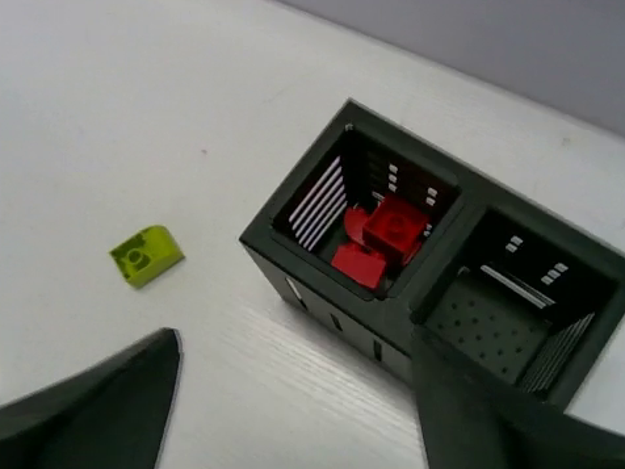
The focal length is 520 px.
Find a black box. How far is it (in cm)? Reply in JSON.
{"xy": [521, 290], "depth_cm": 33.9}
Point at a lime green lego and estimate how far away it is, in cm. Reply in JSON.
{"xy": [151, 251], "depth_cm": 41.3}
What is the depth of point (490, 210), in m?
0.277
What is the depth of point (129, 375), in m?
0.113
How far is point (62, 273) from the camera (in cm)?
43.8
